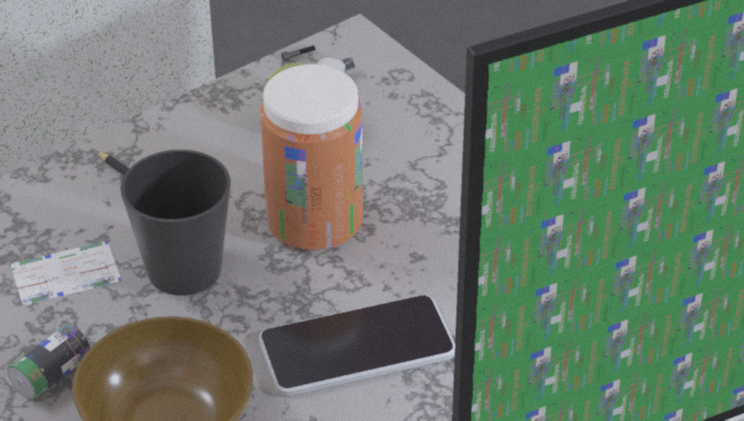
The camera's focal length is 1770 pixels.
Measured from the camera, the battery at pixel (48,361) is 1.4 meters away.
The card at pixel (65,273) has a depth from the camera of 1.5 meters.
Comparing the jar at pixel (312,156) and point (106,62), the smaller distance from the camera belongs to the jar at pixel (312,156).
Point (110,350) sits 1.4 meters from the camera.
